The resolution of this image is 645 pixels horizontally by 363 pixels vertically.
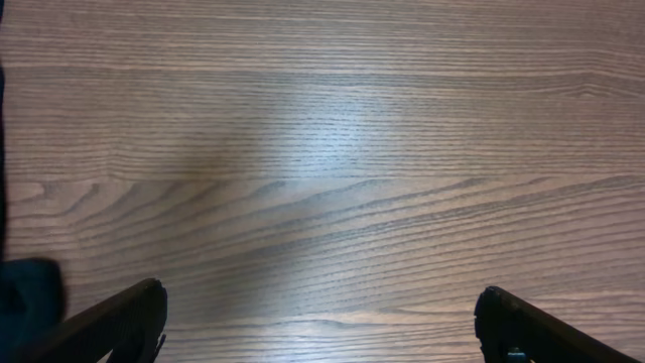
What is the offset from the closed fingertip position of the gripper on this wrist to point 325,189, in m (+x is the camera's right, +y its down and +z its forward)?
(0.002, -0.028, 0.191)

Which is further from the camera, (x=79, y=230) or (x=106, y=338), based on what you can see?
(x=79, y=230)

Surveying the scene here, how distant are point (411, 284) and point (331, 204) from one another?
4.27 inches

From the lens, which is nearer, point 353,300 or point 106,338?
point 106,338

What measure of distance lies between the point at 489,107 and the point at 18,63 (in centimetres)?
39.1

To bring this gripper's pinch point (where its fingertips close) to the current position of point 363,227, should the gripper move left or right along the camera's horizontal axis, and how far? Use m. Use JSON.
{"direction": "right", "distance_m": 0.036}

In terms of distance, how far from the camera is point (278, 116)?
0.277 m

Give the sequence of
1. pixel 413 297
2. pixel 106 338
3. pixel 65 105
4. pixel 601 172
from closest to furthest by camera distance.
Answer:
1. pixel 106 338
2. pixel 65 105
3. pixel 413 297
4. pixel 601 172

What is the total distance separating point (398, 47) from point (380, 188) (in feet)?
0.411

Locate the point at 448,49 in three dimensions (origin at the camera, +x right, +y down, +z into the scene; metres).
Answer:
(0.114, -0.121, 0.296)

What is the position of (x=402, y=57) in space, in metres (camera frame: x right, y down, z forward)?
(0.070, -0.111, 0.290)

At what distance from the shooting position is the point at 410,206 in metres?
0.300

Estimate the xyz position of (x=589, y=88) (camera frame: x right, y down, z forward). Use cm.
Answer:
(26.3, -9.3, 32.1)

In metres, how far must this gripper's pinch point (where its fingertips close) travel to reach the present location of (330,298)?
0.210

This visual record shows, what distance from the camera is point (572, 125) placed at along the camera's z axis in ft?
1.053

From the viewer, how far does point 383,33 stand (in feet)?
0.939

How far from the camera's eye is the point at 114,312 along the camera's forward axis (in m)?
0.072

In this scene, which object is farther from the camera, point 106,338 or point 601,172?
point 601,172

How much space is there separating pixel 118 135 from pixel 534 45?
0.379 metres

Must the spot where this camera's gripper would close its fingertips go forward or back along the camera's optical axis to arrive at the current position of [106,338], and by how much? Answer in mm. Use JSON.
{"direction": "back", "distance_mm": 25}

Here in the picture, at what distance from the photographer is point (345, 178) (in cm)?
28.9

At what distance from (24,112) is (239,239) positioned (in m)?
0.189

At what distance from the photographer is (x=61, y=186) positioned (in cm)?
25.4

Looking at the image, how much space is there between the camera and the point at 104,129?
0.840 feet

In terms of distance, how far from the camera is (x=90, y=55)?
0.825 ft

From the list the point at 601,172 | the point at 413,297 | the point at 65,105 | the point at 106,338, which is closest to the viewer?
the point at 106,338
